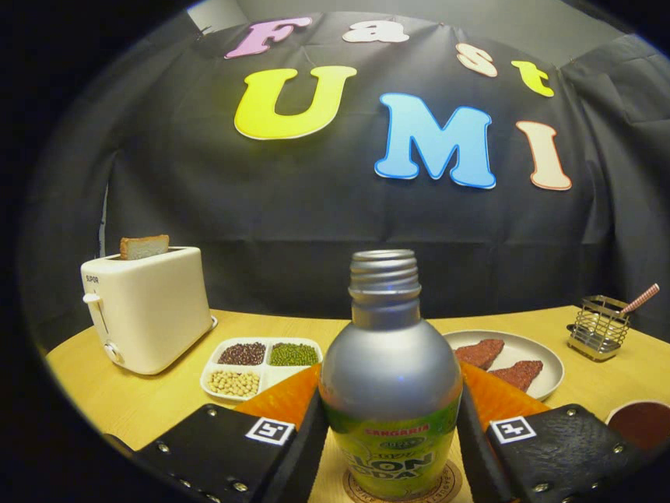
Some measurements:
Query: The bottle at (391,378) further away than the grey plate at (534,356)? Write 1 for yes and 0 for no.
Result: 0
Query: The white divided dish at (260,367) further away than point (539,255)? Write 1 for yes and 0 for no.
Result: 0
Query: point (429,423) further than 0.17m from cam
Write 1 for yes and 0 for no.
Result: 0
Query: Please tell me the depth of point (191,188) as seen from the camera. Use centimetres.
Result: 54.4cm
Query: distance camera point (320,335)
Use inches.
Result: 16.9in
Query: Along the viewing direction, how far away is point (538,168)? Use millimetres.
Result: 545mm
